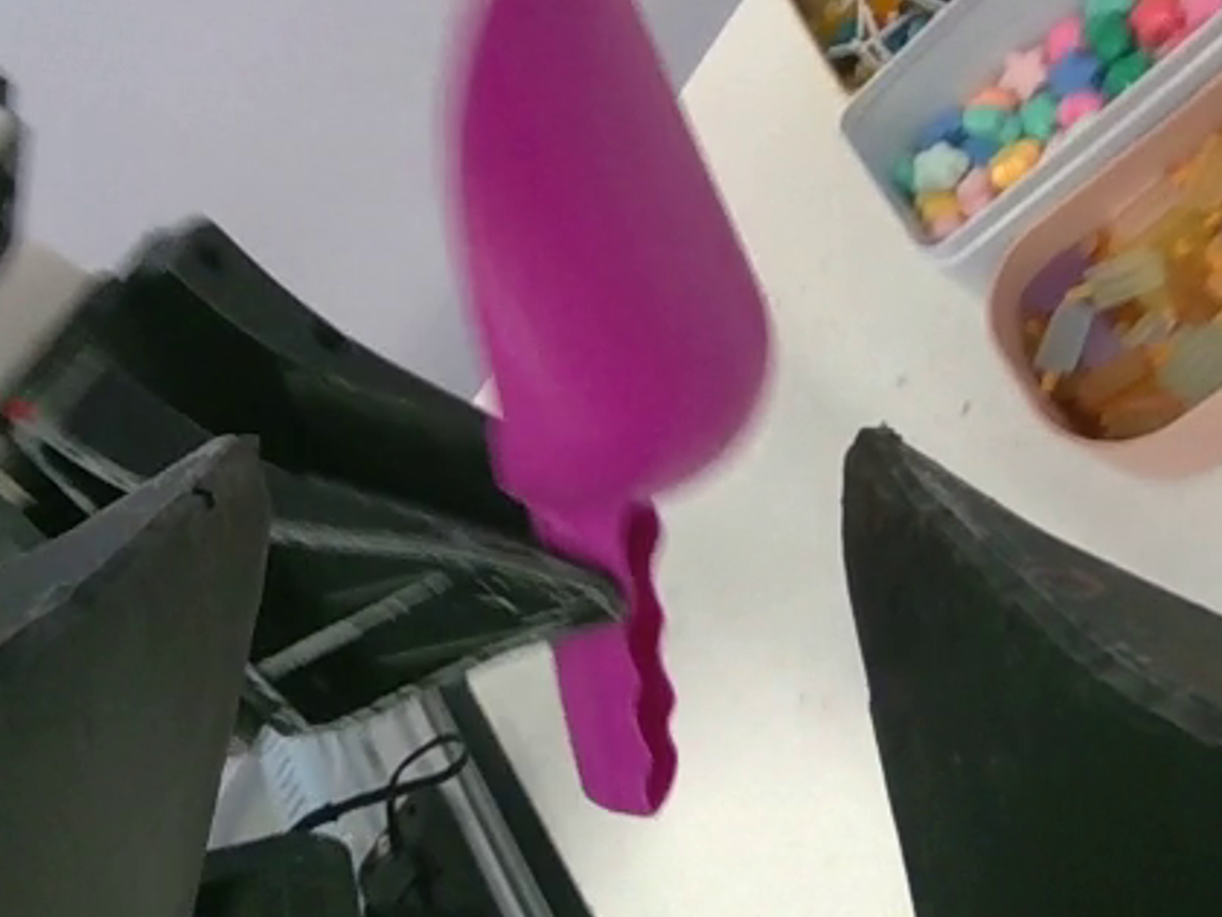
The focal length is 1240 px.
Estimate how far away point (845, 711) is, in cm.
48.2
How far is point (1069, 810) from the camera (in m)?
0.079
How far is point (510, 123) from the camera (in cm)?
18.7
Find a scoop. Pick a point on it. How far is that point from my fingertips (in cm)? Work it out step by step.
Where the fingertips would meet: pixel (537, 443), depth: about 14.9 cm
Scoop: pixel (618, 310), depth: about 19.7 cm
Ahead = object depth - fingertip depth = 19.7 - 14.9 = 4.8 cm
Right of the fingertips: about 1.2 cm
Down from the fingertips: about -1.6 cm
Distance = sqrt(ahead^2 + right^2 + down^2) = sqrt(4.8^2 + 1.2^2 + (-1.6)^2) = 5.2 cm
